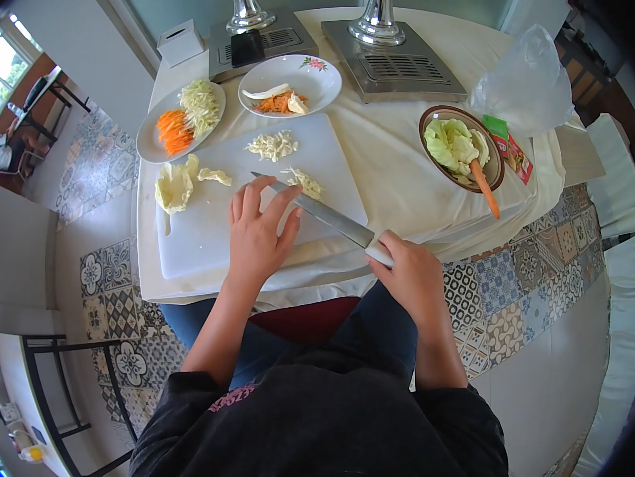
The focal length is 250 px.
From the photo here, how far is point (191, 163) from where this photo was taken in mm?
379

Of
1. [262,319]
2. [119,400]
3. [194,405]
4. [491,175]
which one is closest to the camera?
[194,405]

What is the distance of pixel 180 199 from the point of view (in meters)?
0.37

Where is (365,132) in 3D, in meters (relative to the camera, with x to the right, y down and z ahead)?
(0.090, -0.193, 0.412)

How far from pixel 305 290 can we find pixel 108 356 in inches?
48.07

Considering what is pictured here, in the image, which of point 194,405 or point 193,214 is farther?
point 193,214

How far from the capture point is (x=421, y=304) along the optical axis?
27.5 centimetres

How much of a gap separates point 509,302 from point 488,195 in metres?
1.19

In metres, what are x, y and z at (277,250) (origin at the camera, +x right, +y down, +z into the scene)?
(-0.049, 0.015, 0.295)

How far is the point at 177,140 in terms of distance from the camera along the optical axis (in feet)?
1.26

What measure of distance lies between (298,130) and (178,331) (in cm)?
49.6

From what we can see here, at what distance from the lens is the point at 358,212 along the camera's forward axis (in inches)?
14.54

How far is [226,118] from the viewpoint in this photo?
17.00 inches

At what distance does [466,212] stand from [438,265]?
0.17m

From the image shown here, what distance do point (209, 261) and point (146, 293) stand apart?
15.2cm

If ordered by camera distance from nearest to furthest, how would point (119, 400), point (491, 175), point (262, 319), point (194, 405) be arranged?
point (194, 405)
point (491, 175)
point (262, 319)
point (119, 400)

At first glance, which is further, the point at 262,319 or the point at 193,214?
the point at 262,319

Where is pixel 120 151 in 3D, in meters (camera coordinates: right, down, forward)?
(-1.536, -0.706, 1.368)

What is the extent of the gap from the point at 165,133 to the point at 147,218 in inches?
6.80

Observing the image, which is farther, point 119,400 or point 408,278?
point 119,400

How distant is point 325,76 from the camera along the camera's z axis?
0.42 meters

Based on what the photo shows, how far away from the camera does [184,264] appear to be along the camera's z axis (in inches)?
14.14

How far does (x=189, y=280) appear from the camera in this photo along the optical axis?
35.8cm
